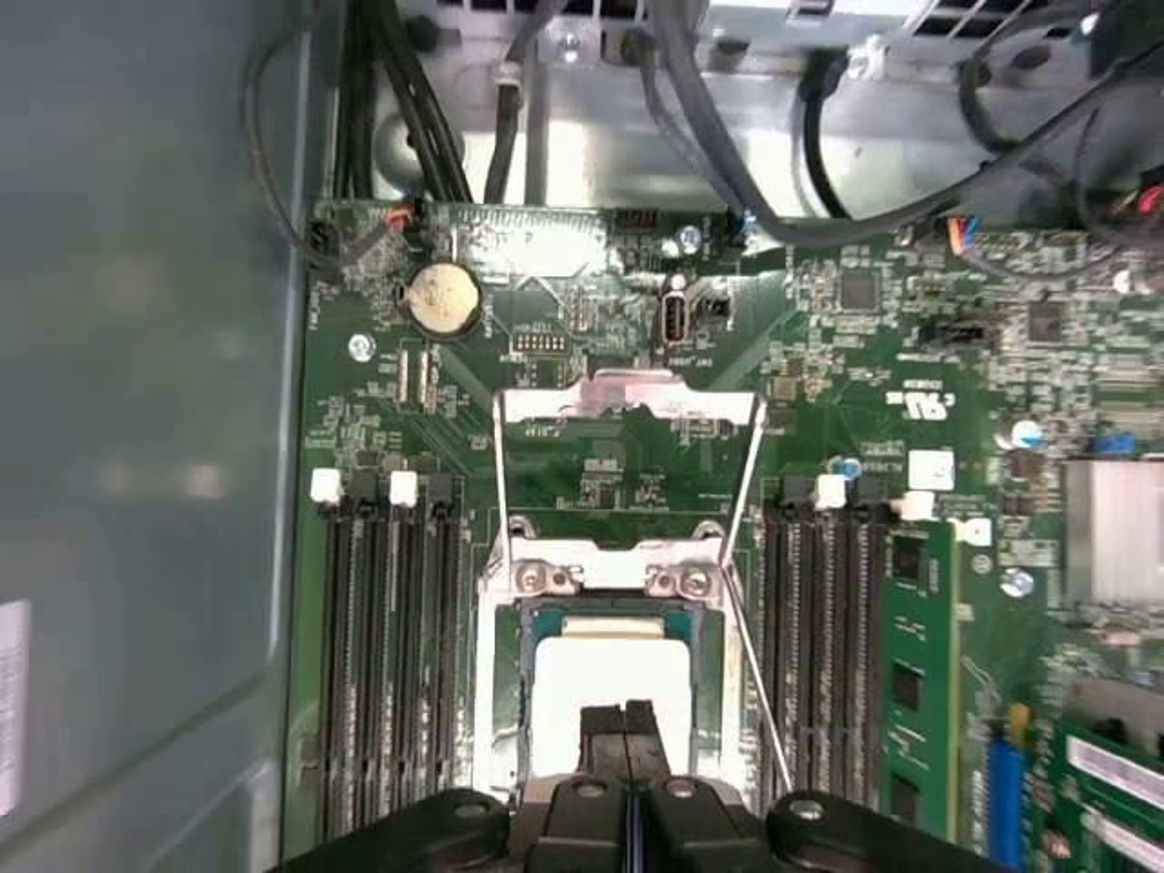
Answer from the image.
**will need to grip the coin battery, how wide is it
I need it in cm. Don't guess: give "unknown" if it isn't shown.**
Around 2.3 cm.

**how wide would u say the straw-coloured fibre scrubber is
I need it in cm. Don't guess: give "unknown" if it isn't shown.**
unknown

